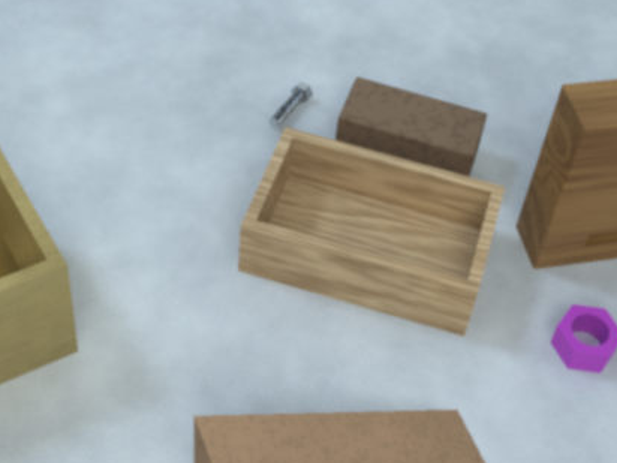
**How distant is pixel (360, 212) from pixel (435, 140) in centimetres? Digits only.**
5.0

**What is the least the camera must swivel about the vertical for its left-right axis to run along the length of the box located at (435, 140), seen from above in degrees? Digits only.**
18

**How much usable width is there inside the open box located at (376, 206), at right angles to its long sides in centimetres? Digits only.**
5.4

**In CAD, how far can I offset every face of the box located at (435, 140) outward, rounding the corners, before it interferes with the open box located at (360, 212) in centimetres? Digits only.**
1.8

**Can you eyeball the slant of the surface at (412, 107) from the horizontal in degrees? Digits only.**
0

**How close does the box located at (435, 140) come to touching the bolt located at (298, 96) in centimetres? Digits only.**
2.2

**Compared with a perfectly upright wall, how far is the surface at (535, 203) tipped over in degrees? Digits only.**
0

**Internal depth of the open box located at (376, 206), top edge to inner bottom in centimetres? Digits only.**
2.7

